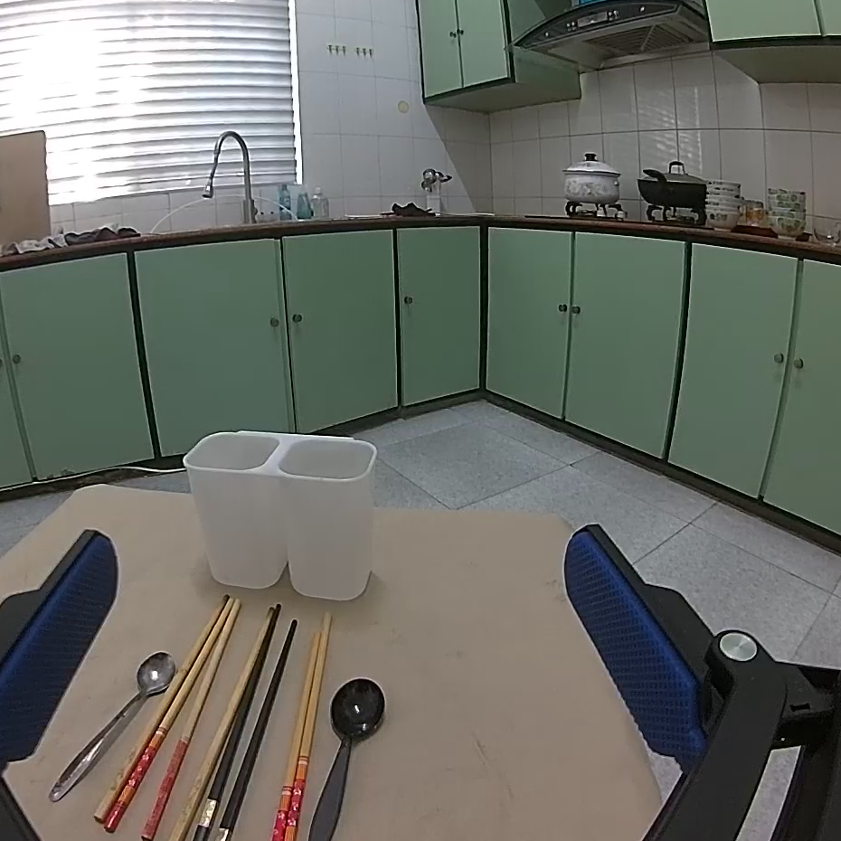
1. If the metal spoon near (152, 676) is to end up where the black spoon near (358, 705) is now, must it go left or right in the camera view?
right
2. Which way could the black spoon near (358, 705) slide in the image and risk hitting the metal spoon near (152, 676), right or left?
left
